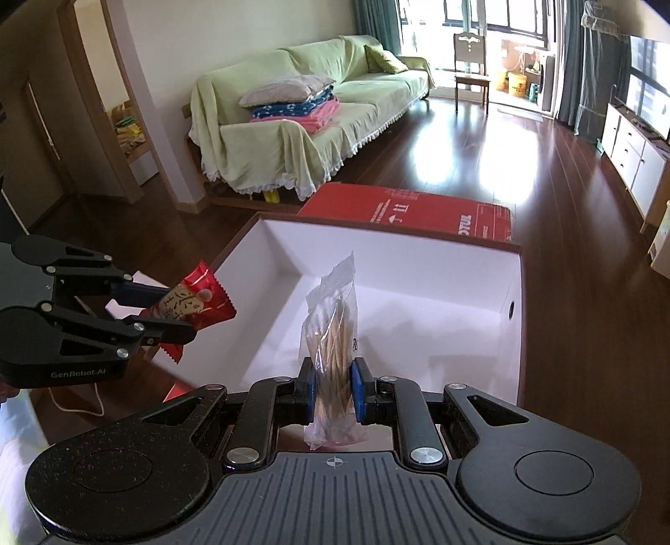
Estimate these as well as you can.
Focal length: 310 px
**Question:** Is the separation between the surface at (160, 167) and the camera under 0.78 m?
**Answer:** No

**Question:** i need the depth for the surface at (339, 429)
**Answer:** 125 mm

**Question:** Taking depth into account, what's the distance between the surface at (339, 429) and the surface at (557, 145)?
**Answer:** 3305 mm

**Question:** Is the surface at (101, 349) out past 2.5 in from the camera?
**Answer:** Yes

